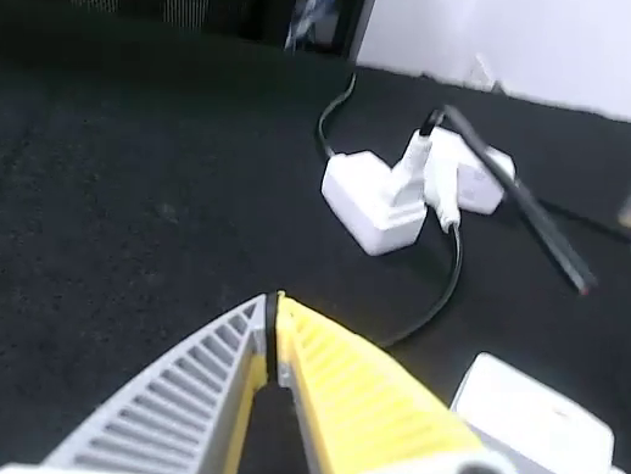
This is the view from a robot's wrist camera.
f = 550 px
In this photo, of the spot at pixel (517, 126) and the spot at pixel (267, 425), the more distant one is the spot at pixel (517, 126).
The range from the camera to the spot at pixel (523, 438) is 17.2 centimetres.
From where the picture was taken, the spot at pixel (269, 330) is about 12.6 centimetres away.
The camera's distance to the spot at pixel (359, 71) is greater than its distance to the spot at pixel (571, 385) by 15.4 centimetres.
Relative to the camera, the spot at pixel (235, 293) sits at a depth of 21.3 centimetres.
